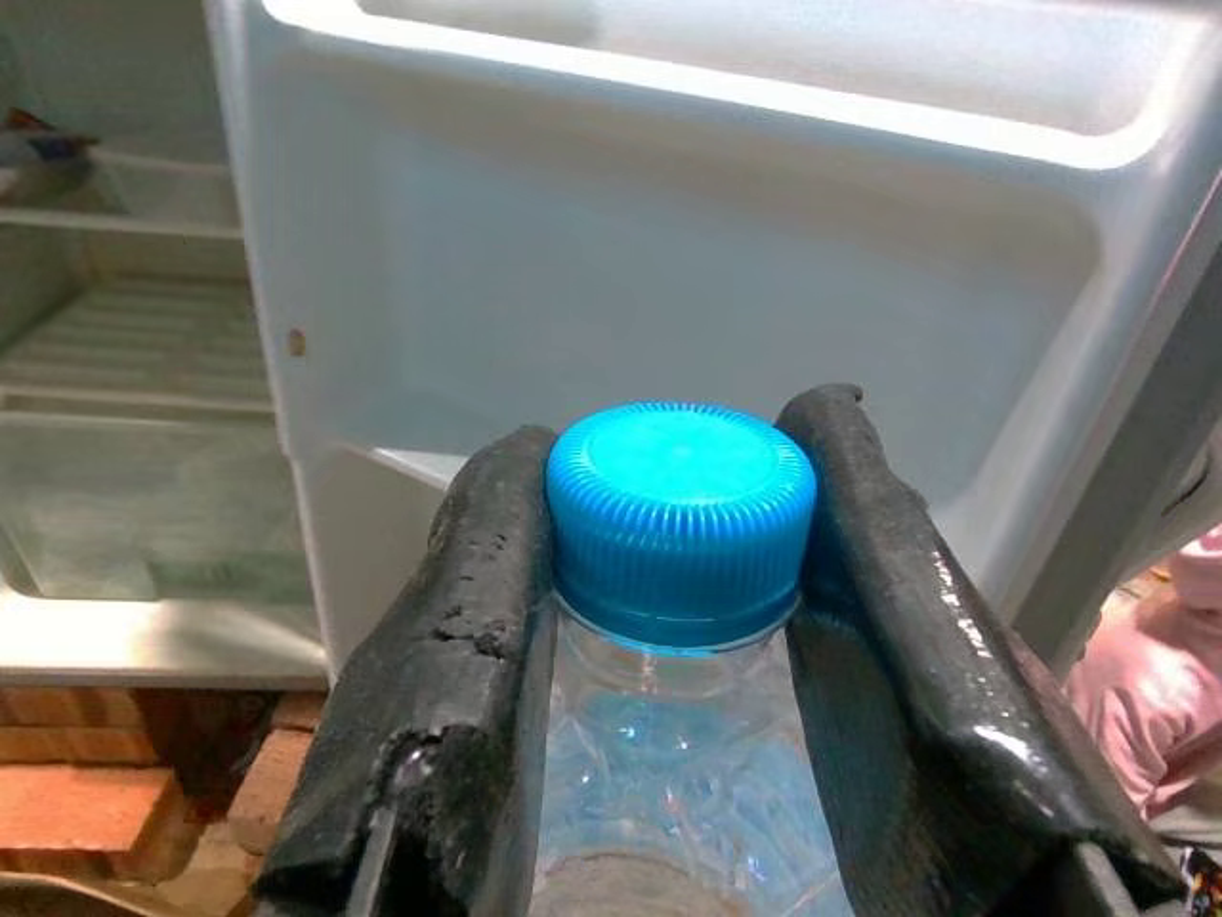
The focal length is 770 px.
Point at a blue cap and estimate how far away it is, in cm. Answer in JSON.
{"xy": [680, 514], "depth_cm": 7.4}
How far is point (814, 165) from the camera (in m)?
0.260
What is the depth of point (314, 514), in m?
0.451
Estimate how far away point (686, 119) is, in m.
0.268
